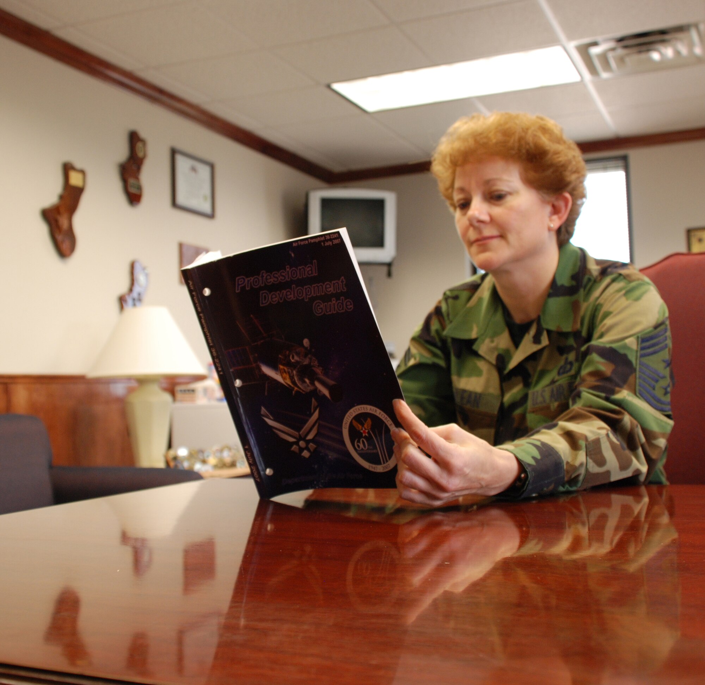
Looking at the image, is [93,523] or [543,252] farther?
[543,252]

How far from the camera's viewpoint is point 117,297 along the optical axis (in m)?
3.94

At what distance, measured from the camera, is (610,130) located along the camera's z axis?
5336 mm

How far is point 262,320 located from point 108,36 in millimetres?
3209

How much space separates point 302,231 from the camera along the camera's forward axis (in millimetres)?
5785

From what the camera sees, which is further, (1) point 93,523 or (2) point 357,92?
(2) point 357,92

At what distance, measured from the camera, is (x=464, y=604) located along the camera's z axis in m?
0.45

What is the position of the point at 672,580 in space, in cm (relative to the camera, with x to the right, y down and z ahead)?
(22, 16, 51)

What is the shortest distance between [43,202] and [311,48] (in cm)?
151

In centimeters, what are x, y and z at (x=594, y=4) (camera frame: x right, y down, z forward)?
(110, -154, 342)

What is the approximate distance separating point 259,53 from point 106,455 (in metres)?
2.20

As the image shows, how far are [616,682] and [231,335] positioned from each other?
69 cm

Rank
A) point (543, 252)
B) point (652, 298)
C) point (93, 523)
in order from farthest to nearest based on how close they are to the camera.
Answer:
point (543, 252), point (652, 298), point (93, 523)

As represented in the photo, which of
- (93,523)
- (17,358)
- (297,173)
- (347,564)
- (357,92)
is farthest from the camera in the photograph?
(297,173)

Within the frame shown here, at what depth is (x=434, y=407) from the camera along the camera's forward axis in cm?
154

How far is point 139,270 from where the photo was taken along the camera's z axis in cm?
409

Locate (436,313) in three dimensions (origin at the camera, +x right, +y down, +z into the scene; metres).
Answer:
(0.18, -0.06, 1.61)

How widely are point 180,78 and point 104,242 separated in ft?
3.30

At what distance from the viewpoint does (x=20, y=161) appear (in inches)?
136

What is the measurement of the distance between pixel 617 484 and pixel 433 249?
16.5 ft

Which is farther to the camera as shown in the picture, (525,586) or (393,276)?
(393,276)

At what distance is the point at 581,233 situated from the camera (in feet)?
18.7

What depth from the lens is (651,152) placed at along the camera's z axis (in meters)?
5.48
